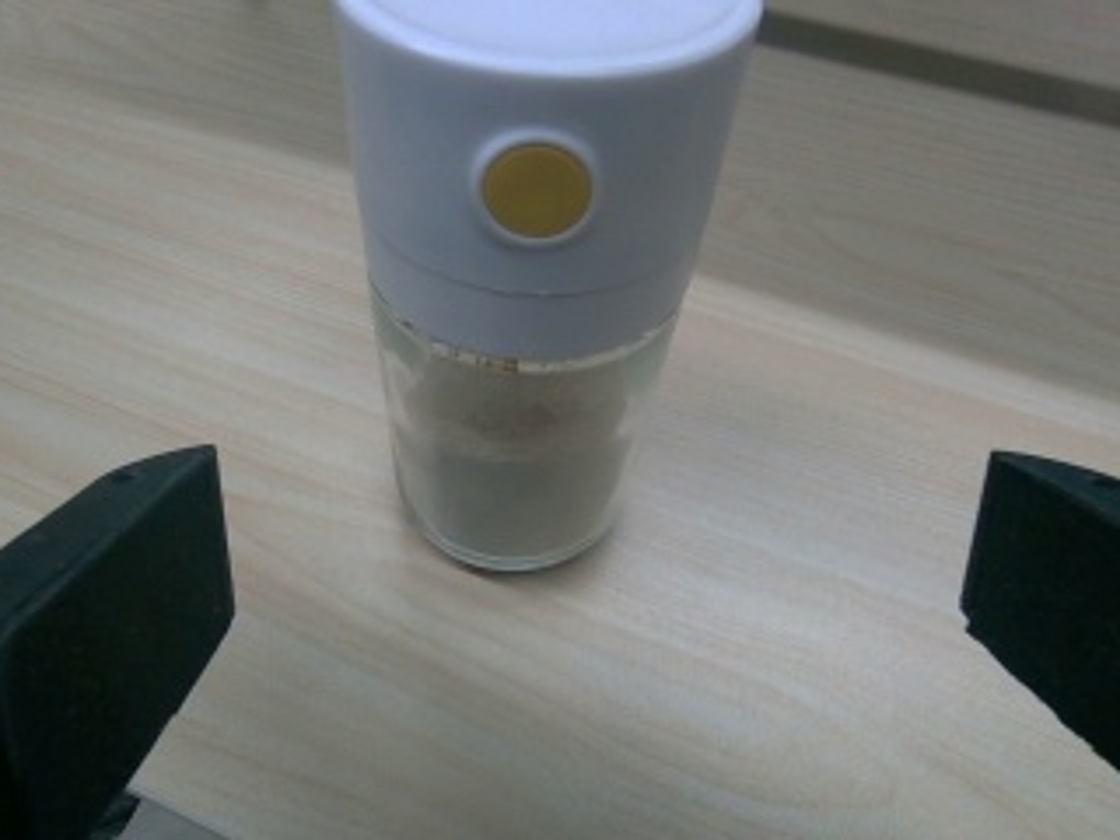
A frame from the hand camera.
Is the yellow button more than 2.9 centimetres wide, edge to edge? Reply YES or NO.
=> NO.
Need depth of the yellow button from the camera. No need to be exact.
=> The yellow button appears at a camera distance of 10 centimetres.
